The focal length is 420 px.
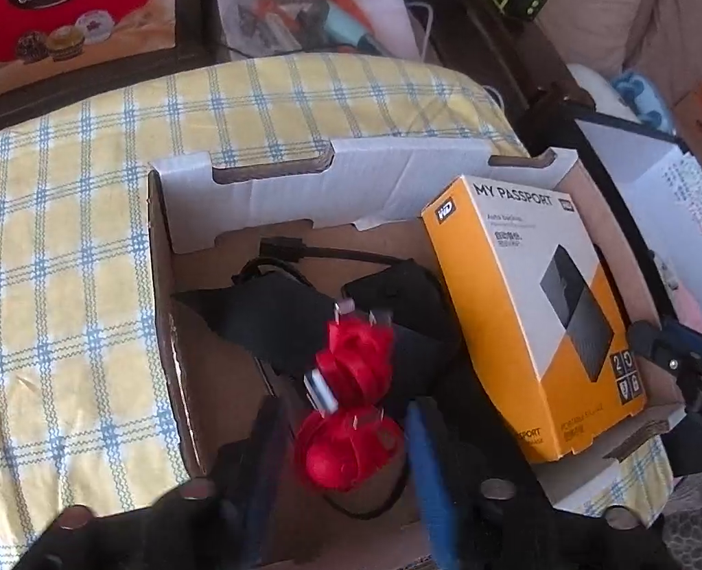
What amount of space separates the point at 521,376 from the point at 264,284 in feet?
0.40

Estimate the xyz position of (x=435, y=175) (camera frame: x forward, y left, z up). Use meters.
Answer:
(0.219, -0.045, 0.058)

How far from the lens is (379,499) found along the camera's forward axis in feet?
0.59

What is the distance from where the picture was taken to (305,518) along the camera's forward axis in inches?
6.61

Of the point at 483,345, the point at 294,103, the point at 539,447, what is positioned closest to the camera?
the point at 539,447

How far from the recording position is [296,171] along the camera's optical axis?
184 mm

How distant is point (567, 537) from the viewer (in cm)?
6.5

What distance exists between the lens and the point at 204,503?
0.07 m

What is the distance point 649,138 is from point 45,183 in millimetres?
585

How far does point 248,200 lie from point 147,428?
114 millimetres

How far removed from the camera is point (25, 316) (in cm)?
17.0

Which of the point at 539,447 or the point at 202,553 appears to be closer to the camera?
the point at 202,553

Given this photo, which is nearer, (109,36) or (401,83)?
(401,83)

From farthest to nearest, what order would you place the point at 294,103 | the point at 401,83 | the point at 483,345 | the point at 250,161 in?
the point at 401,83, the point at 294,103, the point at 250,161, the point at 483,345

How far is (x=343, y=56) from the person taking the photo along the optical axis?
0.30 m

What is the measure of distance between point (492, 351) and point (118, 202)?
0.690ft

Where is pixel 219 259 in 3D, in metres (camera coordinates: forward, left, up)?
(0.206, 0.066, 0.013)

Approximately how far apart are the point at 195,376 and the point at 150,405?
26 mm

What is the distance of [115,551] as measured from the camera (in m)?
0.06

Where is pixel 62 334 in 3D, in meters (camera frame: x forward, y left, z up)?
(0.172, 0.142, -0.023)

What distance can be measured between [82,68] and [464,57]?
0.56m

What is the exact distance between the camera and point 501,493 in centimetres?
7.4

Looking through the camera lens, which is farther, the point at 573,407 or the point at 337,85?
the point at 337,85
